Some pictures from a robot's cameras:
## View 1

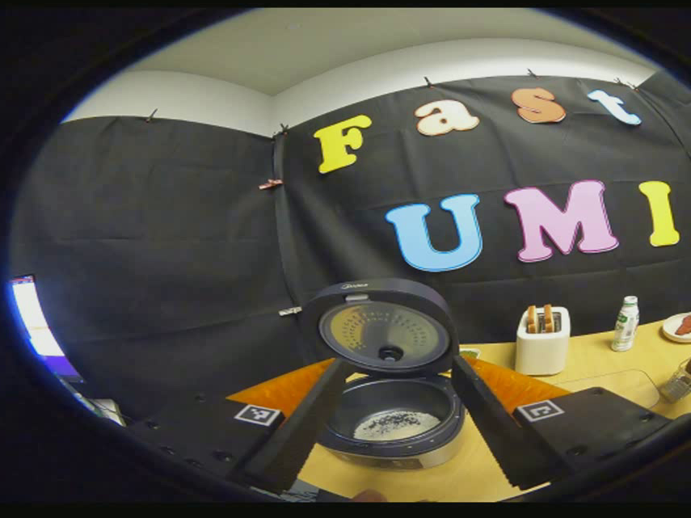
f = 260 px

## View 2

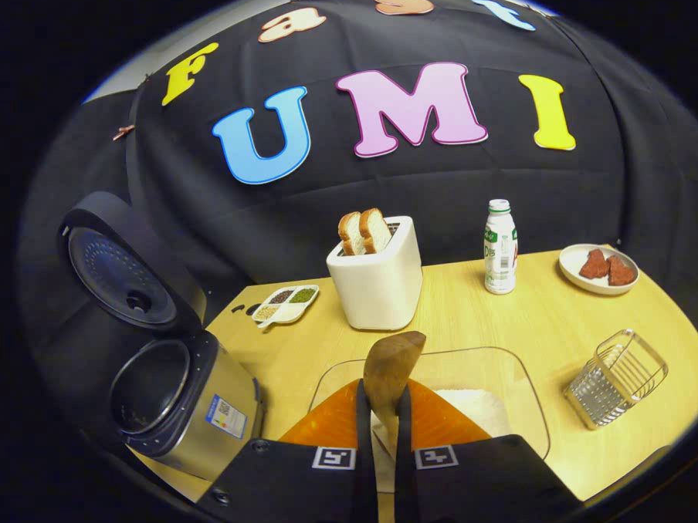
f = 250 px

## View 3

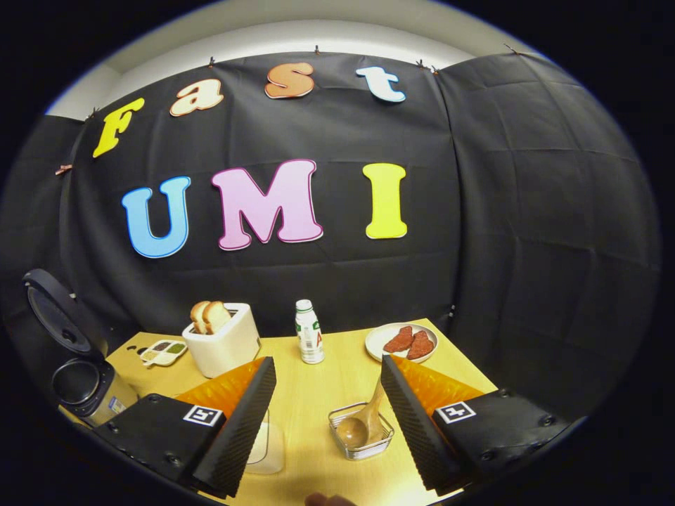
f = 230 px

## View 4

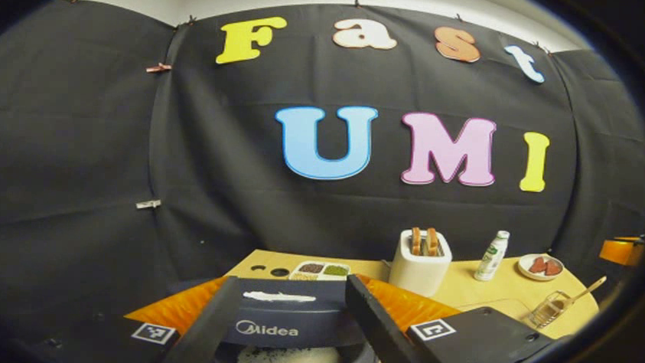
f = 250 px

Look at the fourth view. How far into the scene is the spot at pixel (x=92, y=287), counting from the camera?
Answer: 0.491 m
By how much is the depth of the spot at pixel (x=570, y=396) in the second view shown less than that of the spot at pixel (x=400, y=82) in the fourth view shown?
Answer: 0.597 m
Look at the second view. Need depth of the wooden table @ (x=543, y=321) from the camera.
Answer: 0.310 m
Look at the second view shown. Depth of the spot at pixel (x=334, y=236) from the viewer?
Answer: 0.703 m
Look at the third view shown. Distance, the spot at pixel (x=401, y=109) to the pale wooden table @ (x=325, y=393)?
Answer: 1.148 m
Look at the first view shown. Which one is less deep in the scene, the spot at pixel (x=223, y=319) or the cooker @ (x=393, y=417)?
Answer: The cooker @ (x=393, y=417)
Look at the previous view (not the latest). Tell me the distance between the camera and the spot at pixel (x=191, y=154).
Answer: 0.606 m
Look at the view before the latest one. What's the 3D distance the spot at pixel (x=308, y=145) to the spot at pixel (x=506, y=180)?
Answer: 0.748 m
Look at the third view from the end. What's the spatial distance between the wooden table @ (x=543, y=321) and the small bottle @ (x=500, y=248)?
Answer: 0.170 m
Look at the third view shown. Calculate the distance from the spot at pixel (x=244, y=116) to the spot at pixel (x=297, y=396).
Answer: 1.000 m
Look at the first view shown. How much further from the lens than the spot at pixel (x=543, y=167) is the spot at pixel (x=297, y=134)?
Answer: 0.584 m
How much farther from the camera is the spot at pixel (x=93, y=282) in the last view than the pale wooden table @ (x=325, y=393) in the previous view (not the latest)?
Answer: 0.094 m
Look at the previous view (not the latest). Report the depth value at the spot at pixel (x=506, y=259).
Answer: 0.650 m
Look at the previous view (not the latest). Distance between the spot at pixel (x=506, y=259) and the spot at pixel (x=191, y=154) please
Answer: 1.218 m
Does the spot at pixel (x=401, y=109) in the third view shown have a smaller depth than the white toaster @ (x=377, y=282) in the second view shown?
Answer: No
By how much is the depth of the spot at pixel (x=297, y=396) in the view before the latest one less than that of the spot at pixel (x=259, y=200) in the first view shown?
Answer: 0.732 m
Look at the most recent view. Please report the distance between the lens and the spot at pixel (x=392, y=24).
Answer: 0.723 m
